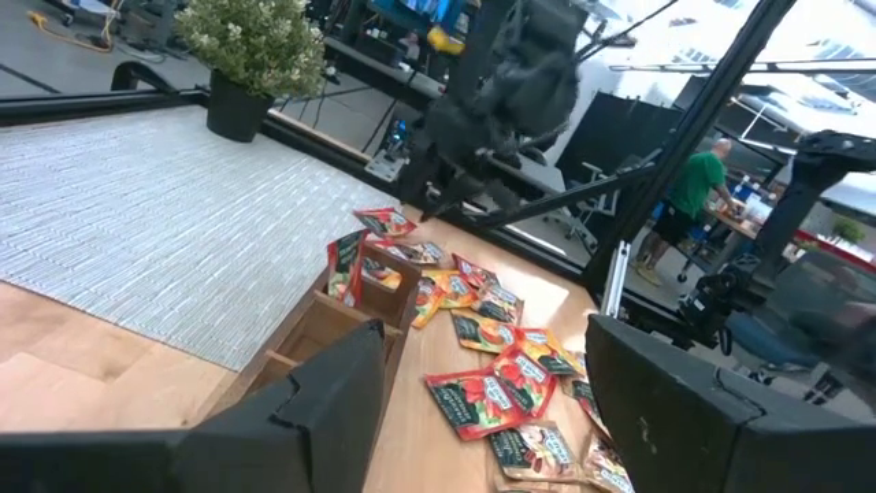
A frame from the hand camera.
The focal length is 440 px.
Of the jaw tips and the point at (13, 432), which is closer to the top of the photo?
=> The jaw tips.
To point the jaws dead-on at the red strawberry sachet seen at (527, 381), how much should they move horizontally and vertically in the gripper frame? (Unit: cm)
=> 7.1 centimetres right and 20.6 centimetres down.
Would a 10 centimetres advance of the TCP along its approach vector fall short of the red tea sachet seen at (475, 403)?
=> Yes.
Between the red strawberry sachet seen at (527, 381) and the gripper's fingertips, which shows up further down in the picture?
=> The red strawberry sachet seen at (527, 381).
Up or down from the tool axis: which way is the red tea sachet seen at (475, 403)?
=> Down.
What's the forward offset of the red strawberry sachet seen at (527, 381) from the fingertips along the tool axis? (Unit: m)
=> About 0.259 metres.
